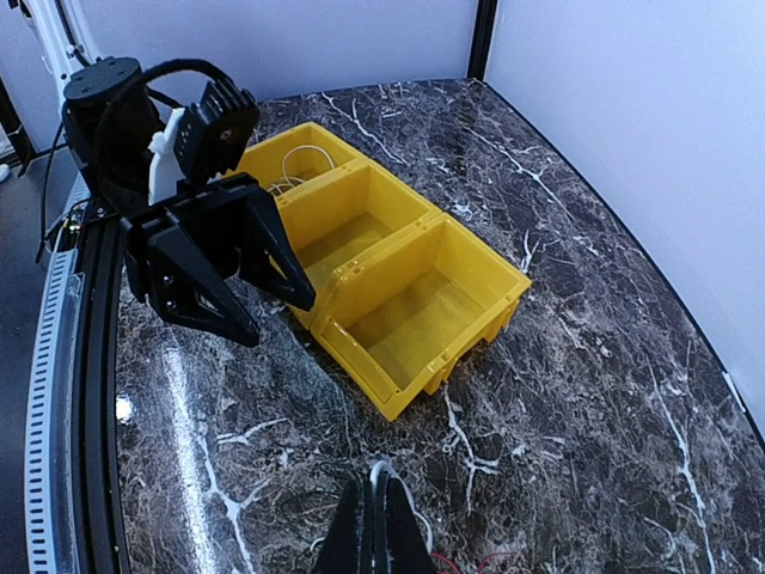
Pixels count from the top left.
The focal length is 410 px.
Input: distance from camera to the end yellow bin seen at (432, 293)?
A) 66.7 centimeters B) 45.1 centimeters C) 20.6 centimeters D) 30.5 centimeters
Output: B
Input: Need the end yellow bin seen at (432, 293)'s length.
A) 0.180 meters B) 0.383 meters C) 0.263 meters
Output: A
